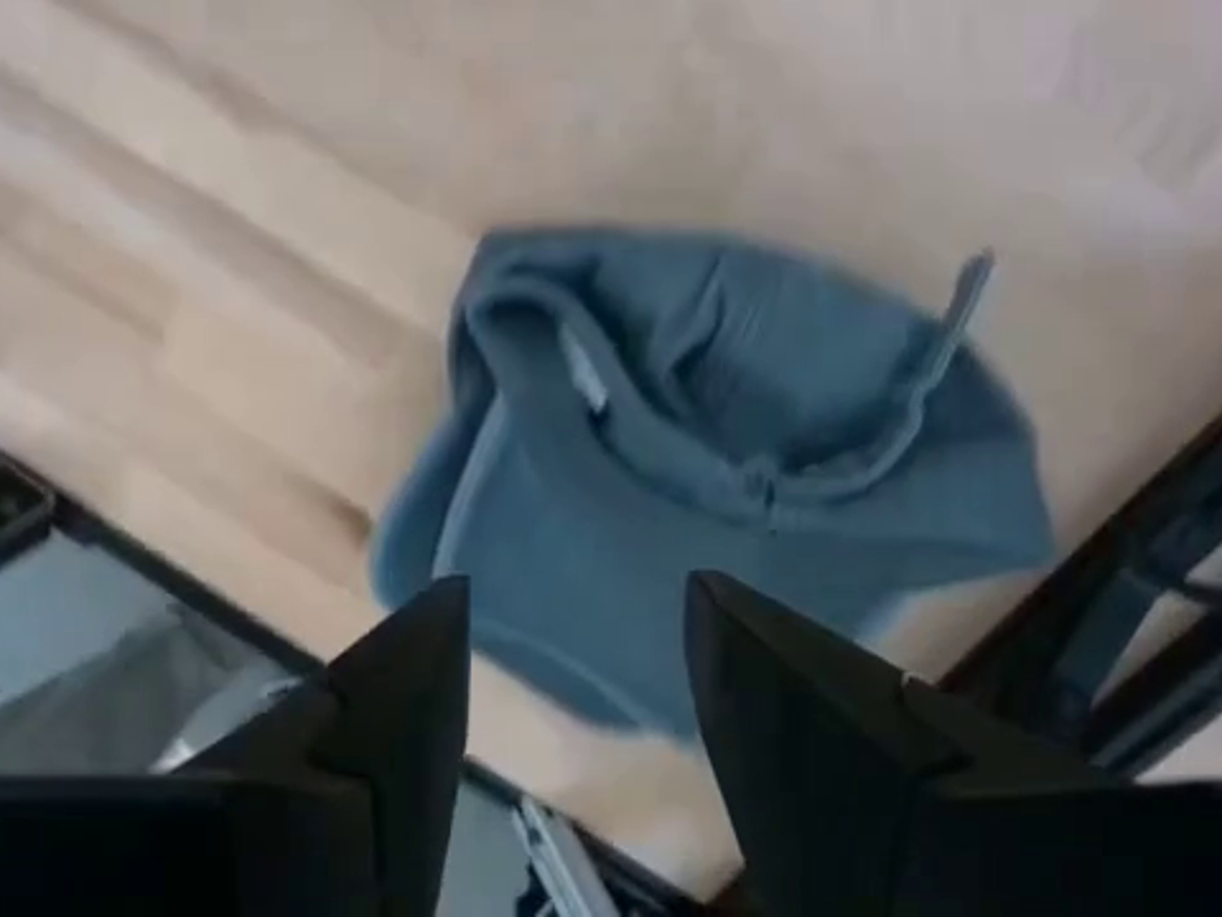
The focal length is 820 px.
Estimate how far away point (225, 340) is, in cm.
39.3
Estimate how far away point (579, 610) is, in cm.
38.3
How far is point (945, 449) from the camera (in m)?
0.280
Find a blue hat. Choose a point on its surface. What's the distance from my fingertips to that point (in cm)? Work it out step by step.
Where the fingertips would meet: pixel (575, 604), depth ≈ 10.9 cm
Blue hat: pixel (726, 419), depth ≈ 31.7 cm
Ahead = object depth − fingertip depth = 31.7 − 10.9 = 20.8 cm
Right of the fingertips ≈ 7.9 cm
Down from the fingertips ≈ -3.6 cm
Total distance = √(ahead² + right² + down²) = √(20.8² + 7.9² + (-3.6)²) = 22.5 cm
